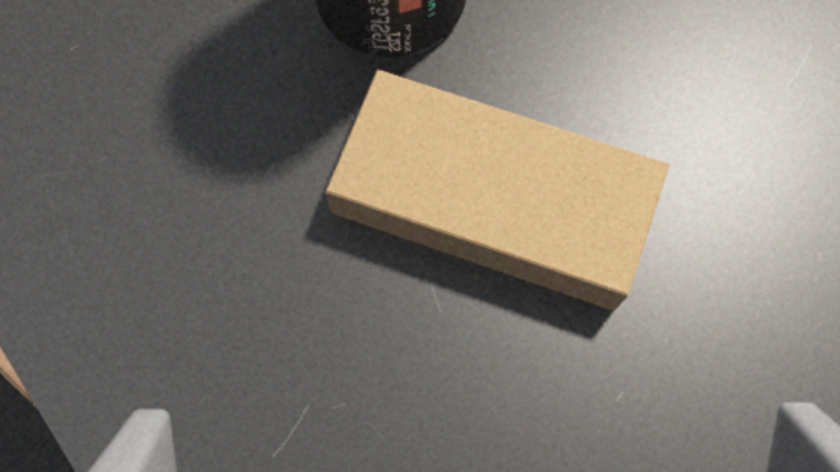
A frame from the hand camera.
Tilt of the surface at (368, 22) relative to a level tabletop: 90°
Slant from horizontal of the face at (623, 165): 0°
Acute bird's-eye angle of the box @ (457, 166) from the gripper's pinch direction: 21°
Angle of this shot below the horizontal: 71°
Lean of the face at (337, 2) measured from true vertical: 0°
